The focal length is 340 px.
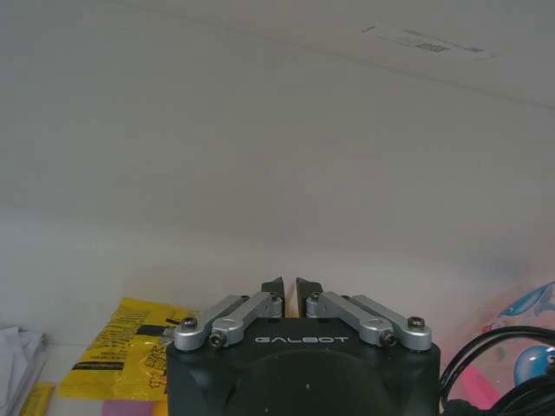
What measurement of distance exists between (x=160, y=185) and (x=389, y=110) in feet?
0.714

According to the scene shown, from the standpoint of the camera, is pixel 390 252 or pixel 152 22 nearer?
pixel 152 22

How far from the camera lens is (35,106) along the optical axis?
0.269 meters

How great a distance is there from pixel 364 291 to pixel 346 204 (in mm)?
104

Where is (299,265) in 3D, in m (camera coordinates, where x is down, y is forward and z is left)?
(0.056, 0.345, -0.026)

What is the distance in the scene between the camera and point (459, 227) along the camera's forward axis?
13.88 inches

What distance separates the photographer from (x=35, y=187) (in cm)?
29.0

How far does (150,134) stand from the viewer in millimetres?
287

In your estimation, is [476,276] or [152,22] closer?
[152,22]

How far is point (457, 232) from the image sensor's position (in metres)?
0.354

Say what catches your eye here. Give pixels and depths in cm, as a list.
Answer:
- yellow packet [130, 359]: 26.1 cm

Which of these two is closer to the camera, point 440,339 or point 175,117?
point 175,117

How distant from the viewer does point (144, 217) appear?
0.311 meters

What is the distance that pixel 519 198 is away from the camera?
13.89 inches

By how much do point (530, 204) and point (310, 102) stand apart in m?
0.263

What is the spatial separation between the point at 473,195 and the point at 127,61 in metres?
0.343

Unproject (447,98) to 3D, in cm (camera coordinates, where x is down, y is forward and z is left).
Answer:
(-10.5, 31.4, -16.1)

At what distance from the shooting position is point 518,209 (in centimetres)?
35.6
